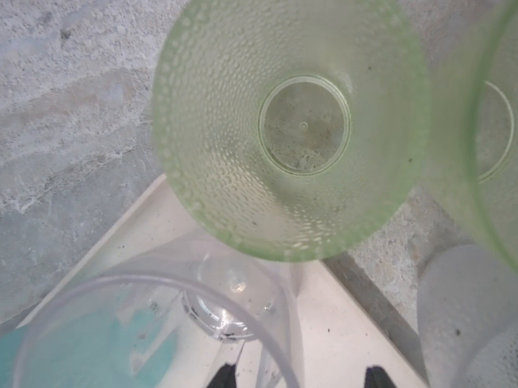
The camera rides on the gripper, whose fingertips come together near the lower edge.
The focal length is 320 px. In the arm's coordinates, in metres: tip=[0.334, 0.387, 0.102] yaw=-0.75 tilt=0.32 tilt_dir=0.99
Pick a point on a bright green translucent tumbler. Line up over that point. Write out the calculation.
Bright green translucent tumbler: pixel (292, 80)
Spot straight below the gripper: (298, 384)
Gap right in the picture ≈ -0.007 m
Gap up in the picture ≈ 0.095 m
Picture right, in the arm's axes = (cos(yaw), sin(yaw)) = (cos(-0.75), sin(-0.75)) = (0.732, -0.682)
Picture up, in the arm's axes = (-sin(yaw), cos(yaw)) = (0.682, 0.732)
Move = gap right * picture right + gap up * picture up = -0.007 * (0.732, -0.682) + 0.095 * (0.682, 0.732) = (0.060, 0.074) m
Goal = tip + move = (0.334, 0.387) + (0.060, 0.074) = (0.394, 0.461) m
Length of the move = sqrt(0.060^2 + 0.074^2) = 0.095 m
Lined up to begin with (within 0.02 m)? 0.095 >= 0.02, so no
